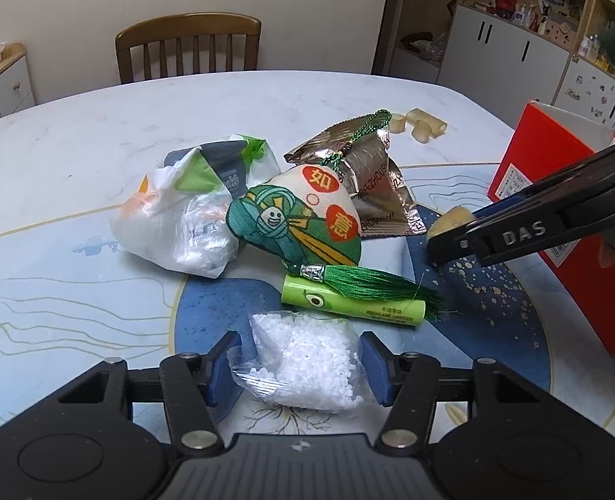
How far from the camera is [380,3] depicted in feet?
3.407

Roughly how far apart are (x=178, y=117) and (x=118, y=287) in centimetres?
23.6

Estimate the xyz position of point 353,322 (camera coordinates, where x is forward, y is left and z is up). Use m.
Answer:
(0.189, -0.026, -0.041)

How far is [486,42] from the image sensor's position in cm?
176.6

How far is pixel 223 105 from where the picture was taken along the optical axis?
37.2 centimetres

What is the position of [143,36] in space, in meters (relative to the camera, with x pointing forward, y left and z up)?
(0.766, 0.472, 0.626)

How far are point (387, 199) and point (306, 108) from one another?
0.698 ft

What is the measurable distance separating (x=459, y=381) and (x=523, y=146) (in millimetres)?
257

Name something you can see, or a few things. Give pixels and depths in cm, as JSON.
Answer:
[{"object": "white plastic bag", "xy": [176, 223], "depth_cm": 17.9}, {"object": "embroidered sachet", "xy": [298, 223], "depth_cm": 17.7}, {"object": "green tube", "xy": [349, 306], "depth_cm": 18.1}, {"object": "chair", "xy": [188, 26], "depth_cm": 82.0}, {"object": "foil packet", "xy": [376, 172], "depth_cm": 22.7}]

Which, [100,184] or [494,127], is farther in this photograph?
[494,127]

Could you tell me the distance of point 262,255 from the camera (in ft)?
0.706

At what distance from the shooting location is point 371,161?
22.6 centimetres

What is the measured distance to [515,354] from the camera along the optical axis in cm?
18.3

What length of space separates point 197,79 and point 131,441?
0.492 m

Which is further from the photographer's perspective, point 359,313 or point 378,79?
point 378,79

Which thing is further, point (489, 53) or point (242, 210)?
point (489, 53)

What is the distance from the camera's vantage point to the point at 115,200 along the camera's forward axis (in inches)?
9.24

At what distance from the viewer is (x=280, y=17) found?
0.968 metres
